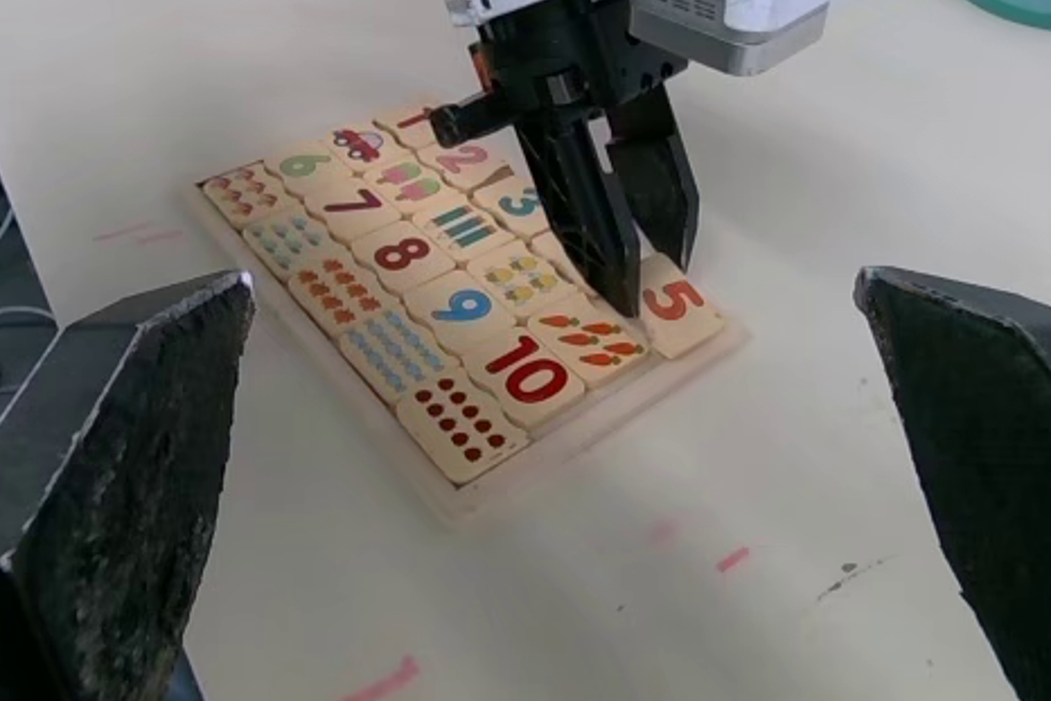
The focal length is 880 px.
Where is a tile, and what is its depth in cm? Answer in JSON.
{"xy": [449, 415], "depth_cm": 27.1}
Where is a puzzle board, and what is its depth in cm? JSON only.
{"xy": [404, 253], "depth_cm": 32.9}
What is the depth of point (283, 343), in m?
0.298
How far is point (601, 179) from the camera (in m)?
0.279
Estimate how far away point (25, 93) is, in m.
0.424
